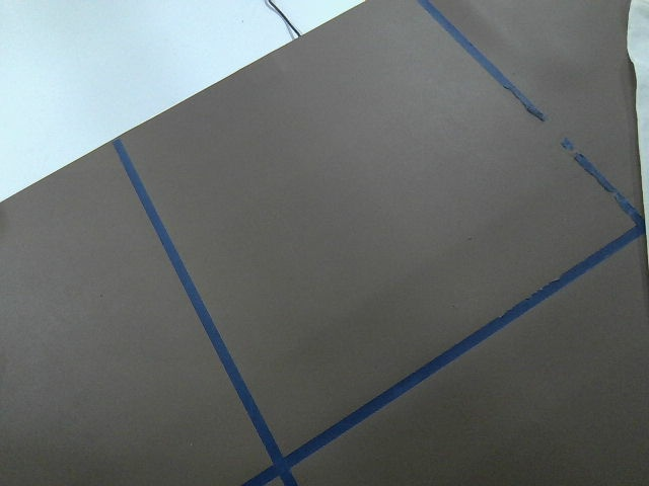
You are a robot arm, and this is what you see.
How far is the spot at (291, 109) from where the picture was taken in mm? No need to be exact. 535
How far is the spot at (619, 421) from where the picture was taken in mm? No need to be exact. 389
How far is the spot at (588, 41) from where the picture was taken in mm? No need to be exact. 527
How far is the spot at (45, 125) from where the picture was taken in mm? No need to be exact. 687
How far is the spot at (161, 321) from where the picture was taken in mm? No need to be exact. 462
